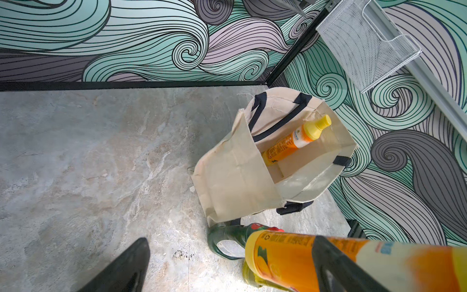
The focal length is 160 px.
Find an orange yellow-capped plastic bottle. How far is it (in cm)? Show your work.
Location: (293, 141)
Opposite edges: (292, 132), (301, 147)
Size in pixels = √((301 − 292)² + (147 − 132)²) = 17 px
Physical size ≈ 4.8 cm
Depth = focal length × physical size ÷ size in pixels = 160 × 4.8 ÷ 17 = 45.2 cm
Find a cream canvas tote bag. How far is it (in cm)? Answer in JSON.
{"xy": [235, 177], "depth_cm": 28.3}
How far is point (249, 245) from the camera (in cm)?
18.0
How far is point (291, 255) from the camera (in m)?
0.14
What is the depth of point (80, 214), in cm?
30.2
